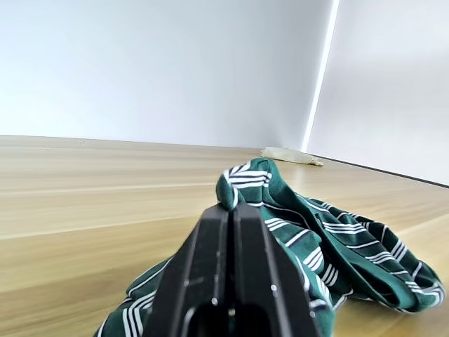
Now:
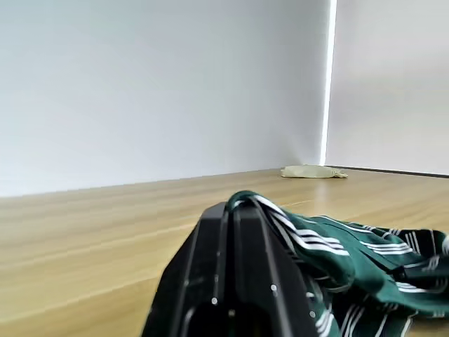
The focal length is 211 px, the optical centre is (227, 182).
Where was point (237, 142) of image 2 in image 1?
[221, 114]
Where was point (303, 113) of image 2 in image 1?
[292, 96]
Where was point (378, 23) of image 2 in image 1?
[382, 14]
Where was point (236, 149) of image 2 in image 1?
[219, 122]
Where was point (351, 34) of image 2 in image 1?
[354, 20]
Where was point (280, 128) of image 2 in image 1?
[267, 107]
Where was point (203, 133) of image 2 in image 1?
[185, 97]
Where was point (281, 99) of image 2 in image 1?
[273, 76]
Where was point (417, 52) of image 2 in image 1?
[412, 51]
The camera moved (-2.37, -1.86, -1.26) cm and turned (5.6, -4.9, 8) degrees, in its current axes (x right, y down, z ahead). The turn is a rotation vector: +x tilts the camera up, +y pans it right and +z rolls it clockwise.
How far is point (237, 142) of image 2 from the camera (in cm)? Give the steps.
In image 1: (221, 114)
Lens distortion: small
With the camera's turn undone = (221, 114) rotated by (-5.6, 4.9, -8) degrees = (231, 136)
Parallax in x = 231 - 237 = -6 px, too small to triangulate
Estimated depth ~ 83.0 cm
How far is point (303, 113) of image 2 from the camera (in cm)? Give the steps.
In image 1: (292, 96)
Lens distortion: small
With the camera's turn undone = (292, 96) rotated by (-5.6, 4.9, -8) degrees = (298, 108)
Parallax in x = 298 - 303 = -5 px, too small to triangulate
Estimated depth ~ 94.7 cm
